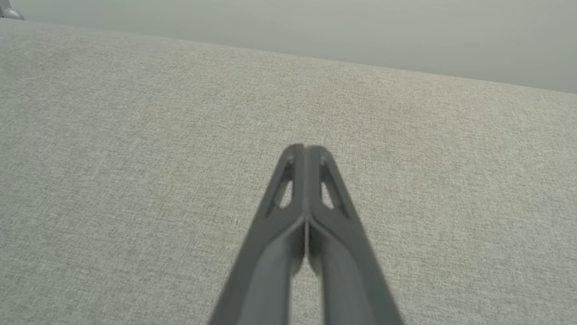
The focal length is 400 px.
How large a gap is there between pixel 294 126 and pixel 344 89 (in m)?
0.088

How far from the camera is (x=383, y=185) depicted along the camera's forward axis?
0.295 meters

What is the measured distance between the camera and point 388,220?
0.273 metres

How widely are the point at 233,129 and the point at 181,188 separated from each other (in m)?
0.072

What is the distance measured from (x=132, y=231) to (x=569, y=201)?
1.019ft

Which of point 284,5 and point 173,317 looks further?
point 284,5

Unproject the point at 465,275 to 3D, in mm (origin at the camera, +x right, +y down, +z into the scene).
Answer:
(107, 68, 247)

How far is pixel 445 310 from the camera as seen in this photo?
23.2 centimetres

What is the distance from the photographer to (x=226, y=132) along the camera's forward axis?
32.6 centimetres

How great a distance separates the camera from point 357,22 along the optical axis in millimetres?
616

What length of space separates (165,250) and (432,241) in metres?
0.168

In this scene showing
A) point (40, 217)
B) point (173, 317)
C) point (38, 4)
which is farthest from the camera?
point (38, 4)

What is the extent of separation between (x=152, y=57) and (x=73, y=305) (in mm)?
272

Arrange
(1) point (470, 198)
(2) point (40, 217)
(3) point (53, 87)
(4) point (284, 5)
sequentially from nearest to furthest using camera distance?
(2) point (40, 217) < (1) point (470, 198) < (3) point (53, 87) < (4) point (284, 5)

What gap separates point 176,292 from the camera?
0.232 metres

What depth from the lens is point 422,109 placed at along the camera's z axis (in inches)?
14.78

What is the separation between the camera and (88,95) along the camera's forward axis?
1.160 ft

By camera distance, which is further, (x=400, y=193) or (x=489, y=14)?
(x=489, y=14)

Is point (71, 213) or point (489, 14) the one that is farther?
point (489, 14)

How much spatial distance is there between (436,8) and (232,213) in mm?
477

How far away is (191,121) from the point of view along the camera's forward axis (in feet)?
1.098

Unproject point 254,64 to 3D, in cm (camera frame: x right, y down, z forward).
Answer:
(-3.6, -10.6, 42.3)

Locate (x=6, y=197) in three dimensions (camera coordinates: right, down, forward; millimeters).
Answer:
(-188, 23, 269)
